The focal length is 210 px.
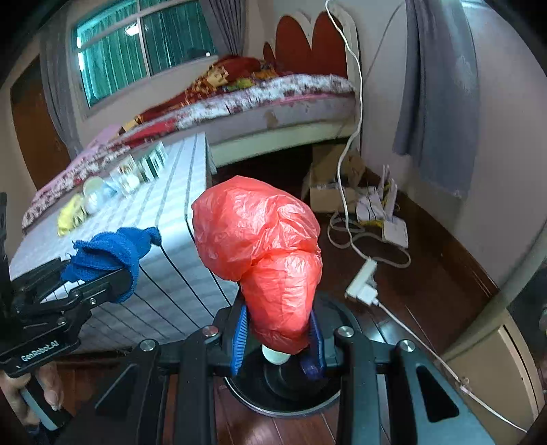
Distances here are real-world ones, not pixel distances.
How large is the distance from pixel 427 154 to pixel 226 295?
62.1 cm

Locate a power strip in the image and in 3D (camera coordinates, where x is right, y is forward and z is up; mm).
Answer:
(362, 288), at (248, 551, -148)

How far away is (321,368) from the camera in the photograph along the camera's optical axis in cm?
6.6

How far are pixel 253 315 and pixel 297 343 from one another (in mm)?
26

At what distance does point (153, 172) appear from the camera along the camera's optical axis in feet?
1.25

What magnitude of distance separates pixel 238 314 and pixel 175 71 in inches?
92.06

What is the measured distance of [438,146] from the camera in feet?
1.29

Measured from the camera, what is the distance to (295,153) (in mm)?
1022

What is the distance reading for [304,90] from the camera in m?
0.71

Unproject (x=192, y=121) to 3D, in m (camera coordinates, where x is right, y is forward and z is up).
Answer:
(-0.304, 0.636, 0.415)

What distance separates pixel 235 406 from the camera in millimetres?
406

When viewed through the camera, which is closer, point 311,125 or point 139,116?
point 311,125

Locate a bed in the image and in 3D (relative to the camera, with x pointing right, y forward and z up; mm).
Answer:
[260, 99], at (-60, 683, 524)

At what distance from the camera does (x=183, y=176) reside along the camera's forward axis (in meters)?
0.35

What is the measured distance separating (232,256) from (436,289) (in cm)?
73.6

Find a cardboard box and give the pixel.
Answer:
(332, 185)

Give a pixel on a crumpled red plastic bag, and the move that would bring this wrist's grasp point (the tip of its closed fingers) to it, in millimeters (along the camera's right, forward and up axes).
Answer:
(263,253), offset (-7, -34, 29)

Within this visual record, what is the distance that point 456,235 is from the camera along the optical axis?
1.850ft

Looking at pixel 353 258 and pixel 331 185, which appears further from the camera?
pixel 331 185

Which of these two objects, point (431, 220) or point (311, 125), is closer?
point (431, 220)

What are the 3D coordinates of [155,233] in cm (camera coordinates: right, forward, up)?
(-11.1, 17.0, 0.3)
